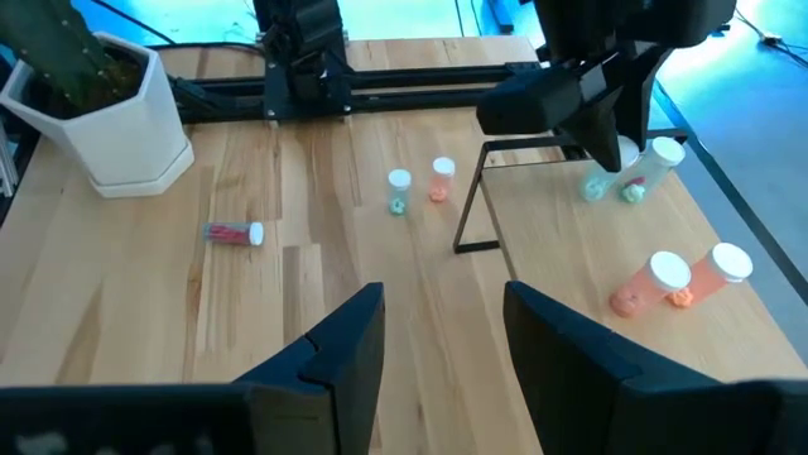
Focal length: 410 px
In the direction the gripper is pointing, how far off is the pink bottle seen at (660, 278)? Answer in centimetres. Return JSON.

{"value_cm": 14}

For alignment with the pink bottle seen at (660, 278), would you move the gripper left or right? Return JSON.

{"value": "right"}

